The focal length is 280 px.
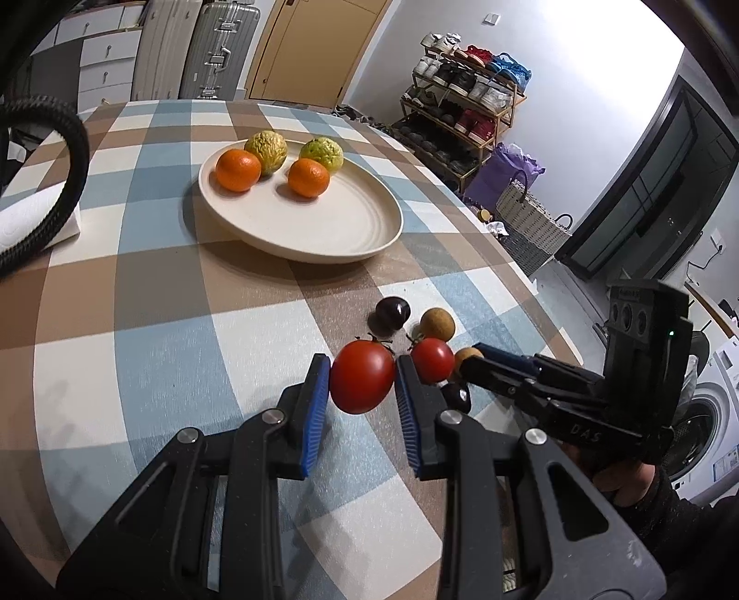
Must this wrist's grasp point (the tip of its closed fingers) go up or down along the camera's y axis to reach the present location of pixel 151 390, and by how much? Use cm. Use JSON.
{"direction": "down", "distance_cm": 1.9}

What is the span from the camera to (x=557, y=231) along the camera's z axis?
93.5 cm

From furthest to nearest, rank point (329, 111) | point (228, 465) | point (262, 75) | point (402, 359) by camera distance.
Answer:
point (329, 111) > point (262, 75) > point (402, 359) > point (228, 465)

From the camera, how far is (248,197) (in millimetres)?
235

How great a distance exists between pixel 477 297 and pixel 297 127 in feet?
1.275

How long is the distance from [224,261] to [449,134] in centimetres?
176.2

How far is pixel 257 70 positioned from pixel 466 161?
5.472 feet

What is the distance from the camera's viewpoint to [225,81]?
113.8 centimetres

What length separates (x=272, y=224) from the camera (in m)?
0.226

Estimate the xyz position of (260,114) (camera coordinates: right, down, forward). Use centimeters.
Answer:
(-17.7, -30.2, 40.2)

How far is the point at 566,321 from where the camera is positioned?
1.433 meters

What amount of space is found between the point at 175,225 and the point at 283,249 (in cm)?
9.9

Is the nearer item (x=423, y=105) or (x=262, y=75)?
(x=423, y=105)

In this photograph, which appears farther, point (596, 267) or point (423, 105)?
point (596, 267)

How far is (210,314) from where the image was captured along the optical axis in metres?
0.156

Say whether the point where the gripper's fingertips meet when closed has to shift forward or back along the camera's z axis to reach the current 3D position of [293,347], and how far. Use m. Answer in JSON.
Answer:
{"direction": "forward", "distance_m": 0.037}

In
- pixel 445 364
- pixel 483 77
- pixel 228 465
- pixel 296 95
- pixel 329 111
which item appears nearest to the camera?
pixel 228 465

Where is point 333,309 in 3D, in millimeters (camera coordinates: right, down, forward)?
(-21, 14, 200)

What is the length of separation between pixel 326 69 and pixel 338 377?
257.6 cm

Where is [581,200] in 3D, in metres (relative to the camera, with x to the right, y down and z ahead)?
(1.190, -0.479, 1.143)

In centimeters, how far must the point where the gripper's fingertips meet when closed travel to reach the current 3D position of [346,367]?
1.6

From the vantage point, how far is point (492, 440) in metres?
0.070

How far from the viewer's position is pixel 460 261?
32.5 centimetres

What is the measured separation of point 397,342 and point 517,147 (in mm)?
1516

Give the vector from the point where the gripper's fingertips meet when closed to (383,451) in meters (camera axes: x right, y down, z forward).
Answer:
(0.012, 0.059, 0.014)

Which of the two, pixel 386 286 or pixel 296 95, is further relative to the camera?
pixel 296 95

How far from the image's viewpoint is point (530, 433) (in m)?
0.065
